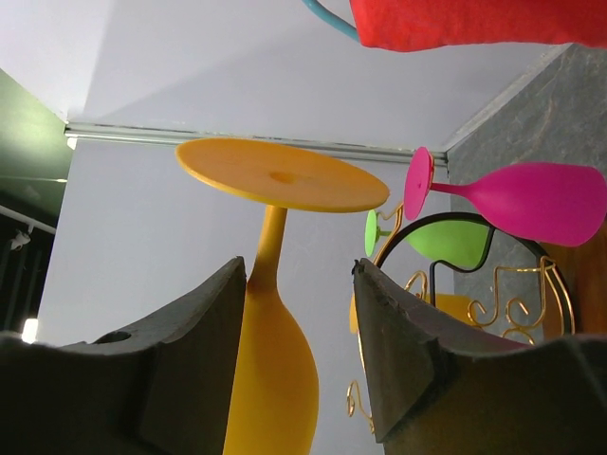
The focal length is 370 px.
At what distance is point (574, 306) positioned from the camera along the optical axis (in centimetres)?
46.1

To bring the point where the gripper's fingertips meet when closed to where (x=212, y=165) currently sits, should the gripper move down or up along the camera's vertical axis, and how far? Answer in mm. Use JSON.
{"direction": "up", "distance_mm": 38}

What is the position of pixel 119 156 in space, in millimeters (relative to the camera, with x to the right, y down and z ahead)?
(-453, -178, 909)

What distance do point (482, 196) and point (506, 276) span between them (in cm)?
33.7

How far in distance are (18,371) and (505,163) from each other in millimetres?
743

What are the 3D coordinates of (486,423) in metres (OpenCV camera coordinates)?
(0.026, 0.027, 0.052)

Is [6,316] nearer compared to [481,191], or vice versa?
[481,191]

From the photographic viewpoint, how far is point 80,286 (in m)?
0.84

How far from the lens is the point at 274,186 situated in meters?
0.12

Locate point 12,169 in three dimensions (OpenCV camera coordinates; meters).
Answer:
(-1.466, -0.301, 1.849)

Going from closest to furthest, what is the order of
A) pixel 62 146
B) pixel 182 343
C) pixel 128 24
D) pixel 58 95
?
pixel 182 343, pixel 128 24, pixel 58 95, pixel 62 146

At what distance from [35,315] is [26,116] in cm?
170.0

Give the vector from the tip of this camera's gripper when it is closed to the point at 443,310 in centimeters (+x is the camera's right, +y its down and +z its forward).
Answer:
(20.2, 10.0, 37.8)

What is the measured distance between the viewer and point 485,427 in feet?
0.17

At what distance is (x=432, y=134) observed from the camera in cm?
84.5

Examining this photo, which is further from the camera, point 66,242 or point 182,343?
point 66,242

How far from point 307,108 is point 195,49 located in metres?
0.25

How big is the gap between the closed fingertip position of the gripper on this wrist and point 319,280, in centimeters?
74.7

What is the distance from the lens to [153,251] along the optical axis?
869 millimetres

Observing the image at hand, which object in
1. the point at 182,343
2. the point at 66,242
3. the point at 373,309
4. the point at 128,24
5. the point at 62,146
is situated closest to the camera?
the point at 182,343

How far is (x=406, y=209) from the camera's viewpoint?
396mm

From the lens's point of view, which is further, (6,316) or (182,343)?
(6,316)

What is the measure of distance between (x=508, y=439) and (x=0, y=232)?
109.83 inches

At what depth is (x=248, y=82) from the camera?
0.69 metres

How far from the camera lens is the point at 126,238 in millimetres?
870

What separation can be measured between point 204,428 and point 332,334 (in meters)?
0.81

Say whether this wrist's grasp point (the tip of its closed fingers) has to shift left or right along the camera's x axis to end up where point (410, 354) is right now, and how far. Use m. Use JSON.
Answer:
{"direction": "right", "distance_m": 0.023}
